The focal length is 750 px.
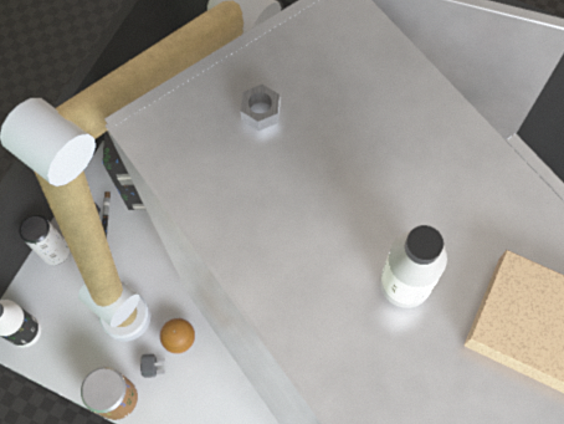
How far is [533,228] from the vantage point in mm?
727

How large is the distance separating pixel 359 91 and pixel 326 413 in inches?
13.09

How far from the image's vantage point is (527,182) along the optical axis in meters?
0.745

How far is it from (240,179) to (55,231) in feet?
2.292

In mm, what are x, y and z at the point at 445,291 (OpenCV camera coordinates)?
(155, 75, 705)

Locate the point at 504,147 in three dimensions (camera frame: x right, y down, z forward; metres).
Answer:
(0.229, -0.066, 0.760)

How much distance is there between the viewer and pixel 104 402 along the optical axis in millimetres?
1220

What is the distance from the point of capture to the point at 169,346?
4.309 ft

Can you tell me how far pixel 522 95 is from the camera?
0.947 meters

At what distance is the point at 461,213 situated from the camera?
0.734m

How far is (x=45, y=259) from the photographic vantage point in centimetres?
138.5

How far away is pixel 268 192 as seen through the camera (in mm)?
745

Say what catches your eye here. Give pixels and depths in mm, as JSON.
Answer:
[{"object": "can", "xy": [44, 239], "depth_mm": 1304}, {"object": "plug", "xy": [150, 366], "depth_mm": 1311}, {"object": "nut", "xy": [257, 97], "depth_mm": 774}, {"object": "bottle", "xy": [413, 266], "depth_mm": 613}]
